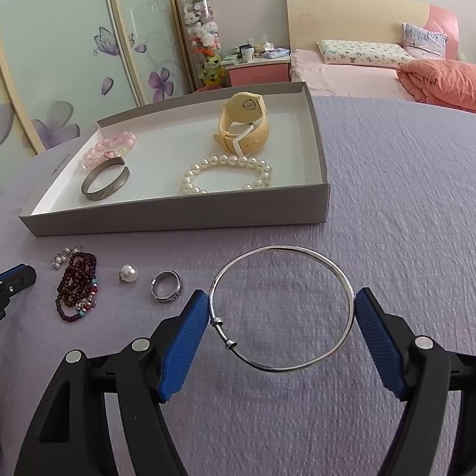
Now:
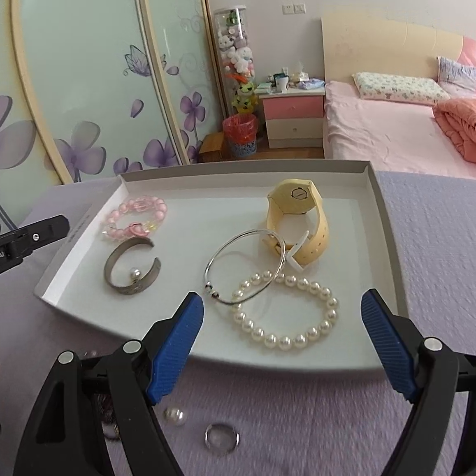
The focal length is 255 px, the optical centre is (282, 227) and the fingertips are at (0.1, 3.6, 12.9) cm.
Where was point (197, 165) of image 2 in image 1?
[161, 103]
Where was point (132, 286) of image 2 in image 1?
[104, 190]
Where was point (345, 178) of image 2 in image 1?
[287, 98]
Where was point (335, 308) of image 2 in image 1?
[268, 172]
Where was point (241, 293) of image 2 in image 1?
[191, 173]
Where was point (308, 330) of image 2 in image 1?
[243, 186]
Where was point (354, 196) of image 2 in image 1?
[293, 110]
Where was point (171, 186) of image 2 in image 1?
[140, 124]
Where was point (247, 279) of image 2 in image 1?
[198, 164]
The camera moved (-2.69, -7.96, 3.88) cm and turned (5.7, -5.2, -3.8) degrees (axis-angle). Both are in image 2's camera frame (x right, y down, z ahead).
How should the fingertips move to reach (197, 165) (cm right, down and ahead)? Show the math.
Same point in image 1: (161, 103)
Lens distortion: too large to triangulate
Depth ≈ 28.3 cm
Right of the camera ≈ -10.1 cm
Down from the camera ≈ -7.4 cm
From the fingertips = (right, down, depth) − fingertips = (-10.1, -7.4, 28.3) − (0.1, 3.6, 12.9) = (-10.2, -11.0, 15.4) cm
Between the fingers? no
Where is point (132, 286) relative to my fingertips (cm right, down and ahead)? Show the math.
Same point in image 1: (104, 190)
Lens distortion: too large to triangulate
Depth ≈ 19.0 cm
Right of the camera ≈ -13.2 cm
Down from the camera ≈ 5.2 cm
From the fingertips = (right, down, depth) − fingertips = (-13.2, 5.2, 19.0) − (0.1, 3.6, 12.9) = (-13.3, 1.6, 6.1) cm
Between the fingers? no
